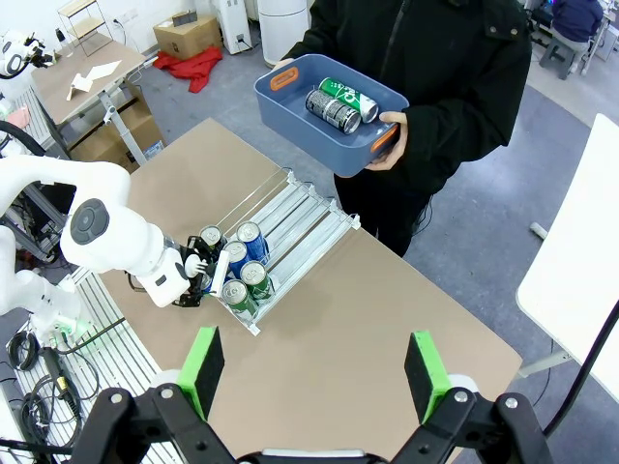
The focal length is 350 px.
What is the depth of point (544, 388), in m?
1.391
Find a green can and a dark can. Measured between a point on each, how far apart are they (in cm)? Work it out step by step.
Green can: pixel (332, 87), depth ≈ 68.2 cm
Dark can: pixel (344, 118), depth ≈ 65.1 cm
Offset across the image ≈ 8.5 cm
Depth offset = 68.2 - 65.1 = 3.1 cm
Distance = √(offset across the image² + depth offset²) = √(8.5² + 3.1²) = 9.0 cm
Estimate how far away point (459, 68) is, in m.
0.599
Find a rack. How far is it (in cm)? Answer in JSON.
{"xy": [80, 29], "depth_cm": 146.0}
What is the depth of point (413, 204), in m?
1.023
